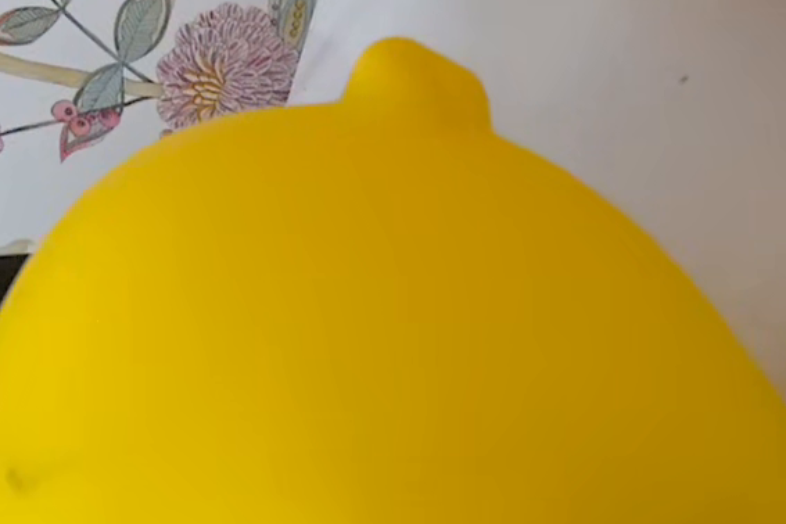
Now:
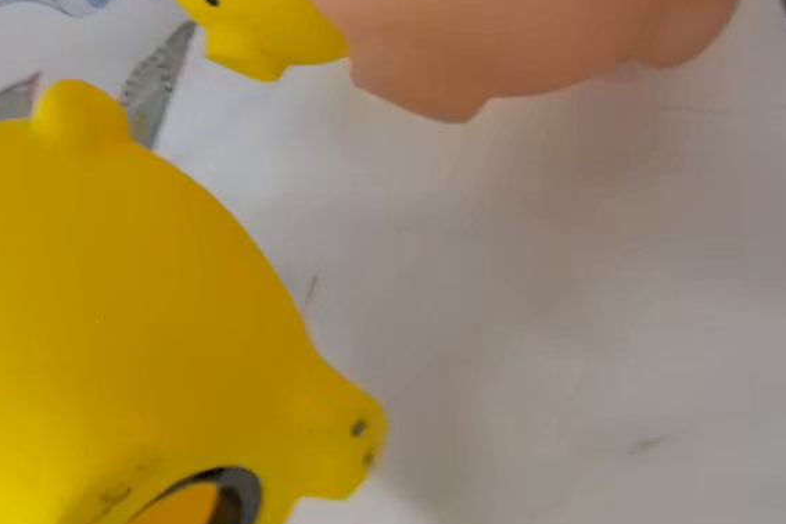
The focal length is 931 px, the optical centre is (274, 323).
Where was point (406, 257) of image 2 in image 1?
[585, 127]
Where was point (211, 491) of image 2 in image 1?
moved
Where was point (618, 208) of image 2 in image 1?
out of view
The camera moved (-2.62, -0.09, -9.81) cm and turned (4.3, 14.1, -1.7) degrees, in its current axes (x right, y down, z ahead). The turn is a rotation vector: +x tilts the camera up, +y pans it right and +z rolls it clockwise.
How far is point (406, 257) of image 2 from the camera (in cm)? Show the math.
Match in image 1: (585, 127)
Lens distortion: small, but non-square pixels can throw off triangulation
Estimated depth ≈ 29.0 cm
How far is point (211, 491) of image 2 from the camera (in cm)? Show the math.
Match in image 1: it moved, so can't triangulate
Estimated depth ≈ 14.6 cm
